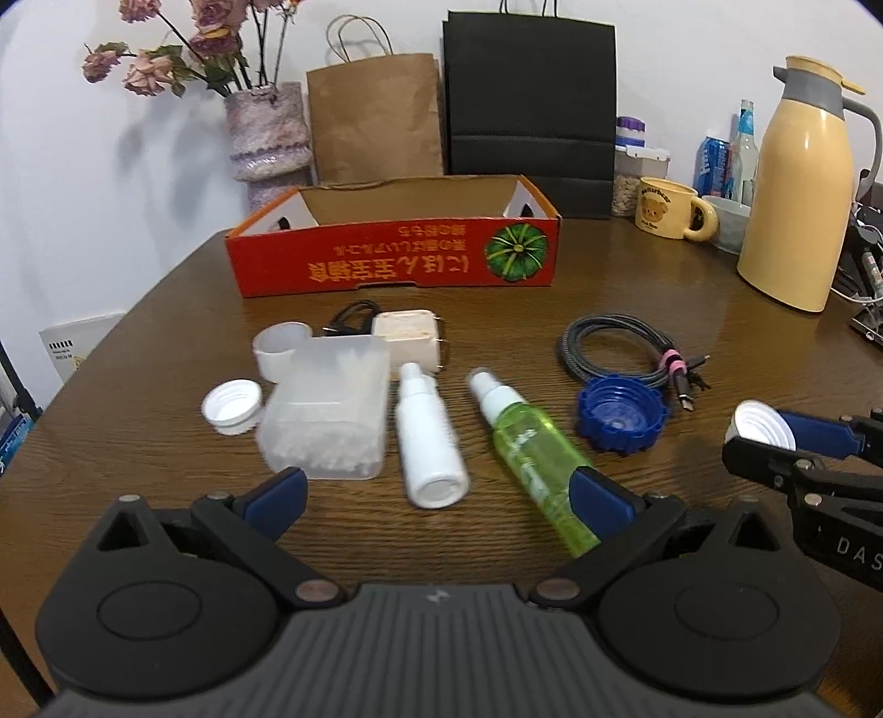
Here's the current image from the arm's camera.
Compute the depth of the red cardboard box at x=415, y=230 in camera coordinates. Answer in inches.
14.3 in

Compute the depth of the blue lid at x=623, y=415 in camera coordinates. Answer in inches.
9.3 in

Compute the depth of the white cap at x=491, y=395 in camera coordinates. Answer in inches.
9.1 in

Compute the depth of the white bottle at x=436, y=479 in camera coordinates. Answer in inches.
7.3 in

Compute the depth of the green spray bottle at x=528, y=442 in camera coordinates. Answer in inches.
7.8 in

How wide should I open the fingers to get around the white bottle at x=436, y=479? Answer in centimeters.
2.8 cm

